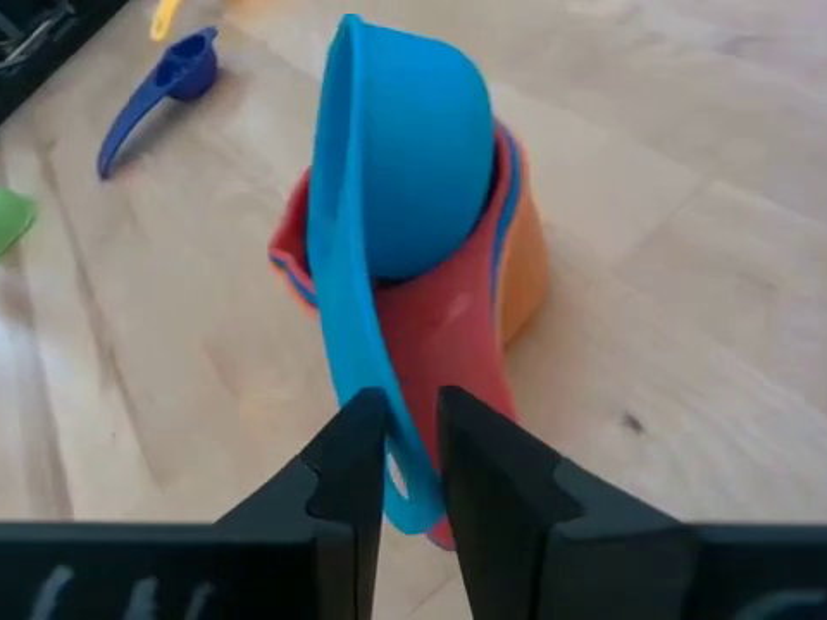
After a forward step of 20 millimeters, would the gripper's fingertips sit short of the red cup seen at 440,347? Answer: Yes
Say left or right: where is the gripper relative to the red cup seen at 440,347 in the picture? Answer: left
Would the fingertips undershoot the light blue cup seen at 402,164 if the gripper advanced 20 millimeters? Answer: Yes
